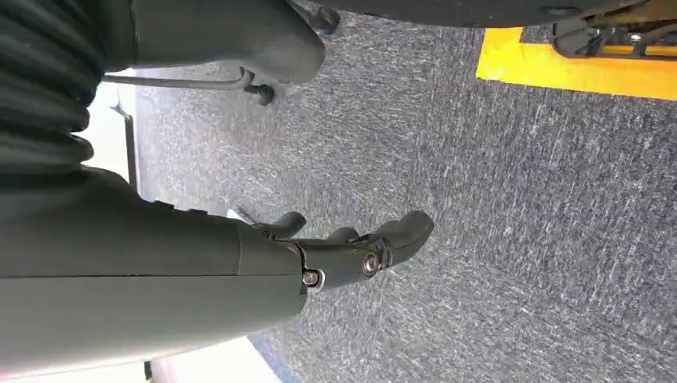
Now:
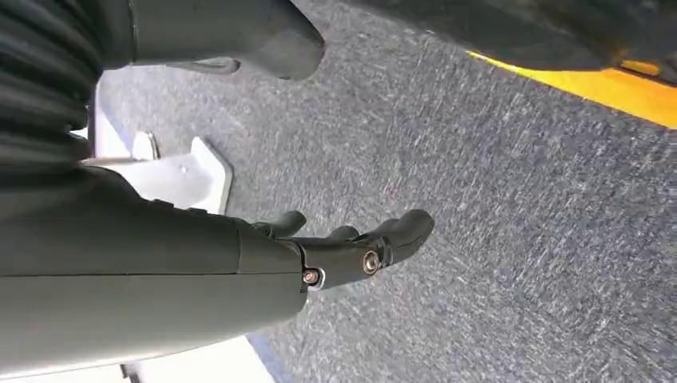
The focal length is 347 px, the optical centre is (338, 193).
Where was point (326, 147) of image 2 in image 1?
[354, 195]
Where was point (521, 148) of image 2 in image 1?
[558, 158]
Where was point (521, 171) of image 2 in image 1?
[564, 181]
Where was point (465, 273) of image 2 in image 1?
[527, 302]
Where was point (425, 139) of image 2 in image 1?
[453, 169]
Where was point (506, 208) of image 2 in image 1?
[557, 224]
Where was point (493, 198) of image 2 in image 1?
[540, 215]
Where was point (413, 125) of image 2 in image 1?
[439, 157]
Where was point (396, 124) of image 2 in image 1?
[421, 159]
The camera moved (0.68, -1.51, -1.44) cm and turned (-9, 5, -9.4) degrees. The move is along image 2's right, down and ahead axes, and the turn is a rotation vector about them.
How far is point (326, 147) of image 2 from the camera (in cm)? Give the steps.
Same point in image 1: (354, 195)
Lens distortion: small
Corrected for the turn = (354, 195) rotated by (9, -5, 9.4) degrees = (328, 140)
Shift in y = 140 - 147 = -7 px, too small to triangulate
Depth by eye ≈ 102.1 cm
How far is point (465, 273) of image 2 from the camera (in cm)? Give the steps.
Same point in image 1: (527, 302)
Lens distortion: small
Corrected for the turn = (527, 302) rotated by (9, -5, 9.4) degrees = (469, 266)
Shift in y = 266 - 273 = -7 px, too small to triangulate
Depth by eye ≈ 79.8 cm
